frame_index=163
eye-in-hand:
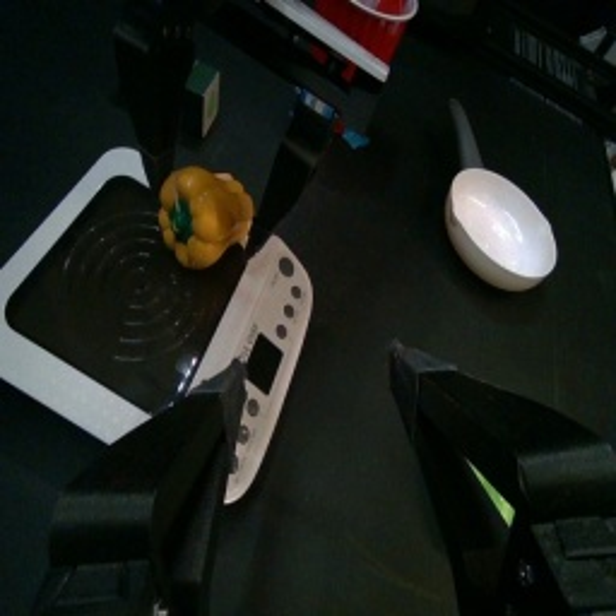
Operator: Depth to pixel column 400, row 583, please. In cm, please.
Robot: 26.4 cm
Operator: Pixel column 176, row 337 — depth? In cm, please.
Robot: 25.3 cm
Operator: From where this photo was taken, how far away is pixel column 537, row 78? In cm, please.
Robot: 69.4 cm
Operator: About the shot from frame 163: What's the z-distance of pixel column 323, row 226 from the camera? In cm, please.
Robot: 38.4 cm
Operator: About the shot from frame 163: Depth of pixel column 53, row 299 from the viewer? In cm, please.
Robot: 24.2 cm
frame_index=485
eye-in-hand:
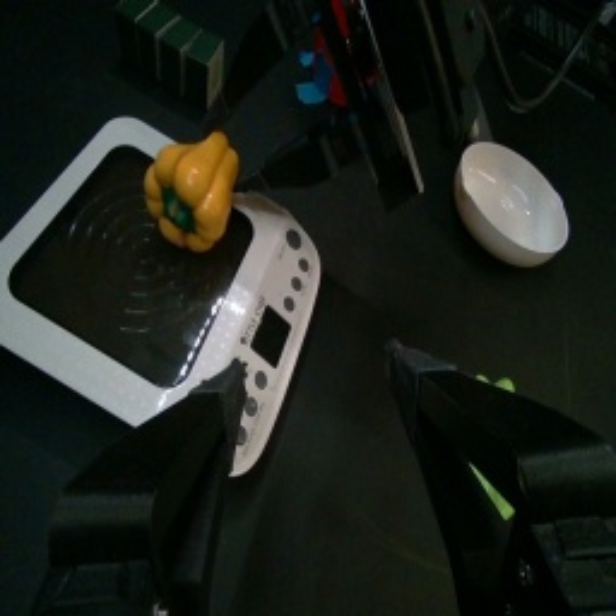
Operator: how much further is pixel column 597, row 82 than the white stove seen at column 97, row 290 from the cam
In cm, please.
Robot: 45.1 cm
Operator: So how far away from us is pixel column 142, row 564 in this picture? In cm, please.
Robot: 6.9 cm
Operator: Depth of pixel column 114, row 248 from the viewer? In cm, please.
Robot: 25.4 cm
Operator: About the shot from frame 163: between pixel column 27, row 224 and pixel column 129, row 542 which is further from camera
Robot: pixel column 27, row 224
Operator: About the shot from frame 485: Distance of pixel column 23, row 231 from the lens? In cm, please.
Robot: 23.7 cm
